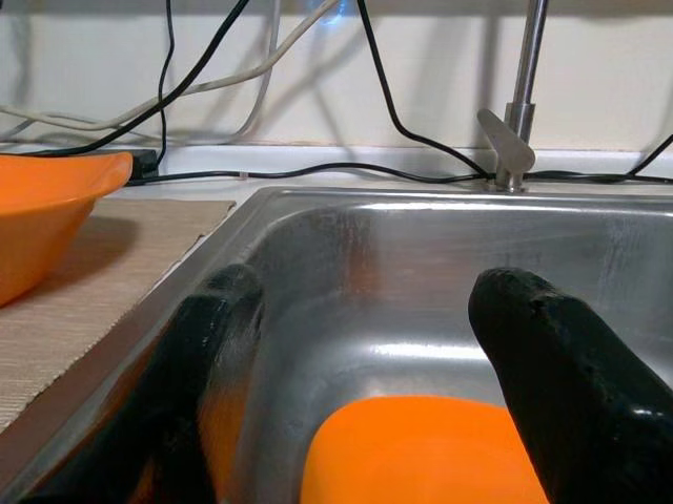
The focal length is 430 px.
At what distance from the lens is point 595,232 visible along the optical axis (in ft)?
1.345

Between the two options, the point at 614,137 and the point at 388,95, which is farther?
the point at 614,137

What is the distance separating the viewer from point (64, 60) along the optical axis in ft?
1.583

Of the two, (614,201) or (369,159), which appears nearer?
(614,201)

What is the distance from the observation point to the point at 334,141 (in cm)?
50.7

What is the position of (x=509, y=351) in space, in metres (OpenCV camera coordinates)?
(0.036, 0.022, 0.086)

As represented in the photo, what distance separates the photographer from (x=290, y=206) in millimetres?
396

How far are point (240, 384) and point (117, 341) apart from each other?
0.398 ft

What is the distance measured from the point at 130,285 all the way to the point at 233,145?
315 mm

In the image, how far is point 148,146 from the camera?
501mm

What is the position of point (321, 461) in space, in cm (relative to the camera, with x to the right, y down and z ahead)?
(-0.9, 15.5, 30.1)

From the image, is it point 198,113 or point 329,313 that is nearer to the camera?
point 329,313

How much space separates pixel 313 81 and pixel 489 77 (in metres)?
0.197

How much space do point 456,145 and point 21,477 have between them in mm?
483

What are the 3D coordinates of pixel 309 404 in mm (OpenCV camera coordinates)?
(-21, 142, 376)

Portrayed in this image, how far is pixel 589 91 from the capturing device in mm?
467

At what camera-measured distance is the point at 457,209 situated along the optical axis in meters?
0.415

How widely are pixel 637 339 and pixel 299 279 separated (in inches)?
13.86

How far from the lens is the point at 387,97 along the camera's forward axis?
1.310 feet

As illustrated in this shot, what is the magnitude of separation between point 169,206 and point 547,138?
420 millimetres

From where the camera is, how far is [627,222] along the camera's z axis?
0.403 m
